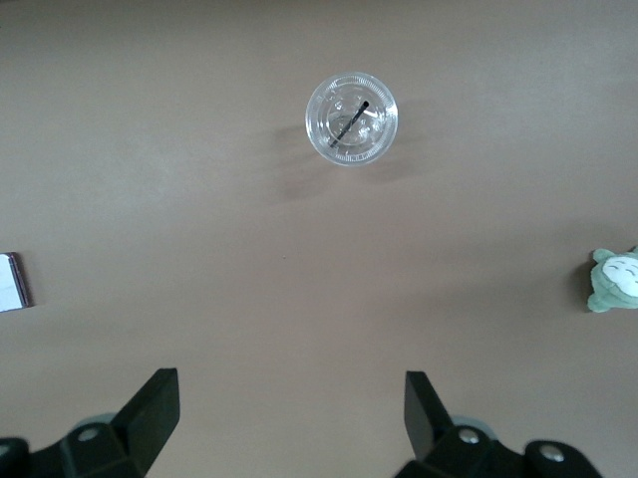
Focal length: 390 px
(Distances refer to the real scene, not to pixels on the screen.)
straight-line distance the spot at pixel column 351, row 450 to the spot at pixel column 31, row 201:
0.62 m.
the spot at pixel column 352, row 443 distance from the spot at pixel column 393, row 177:
0.42 m.
range to the spot at pixel column 180, row 19:
0.53 m.
the spot at pixel column 452, row 191 to the spot at pixel column 207, row 158 straight line:
0.35 m.
camera-to-spot at pixel column 452, row 191 distance:
0.56 m.
the spot at pixel column 393, row 177 depth from viewpoint:
0.55 m.
depth reading for the spot at pixel column 351, row 450:
0.62 m.
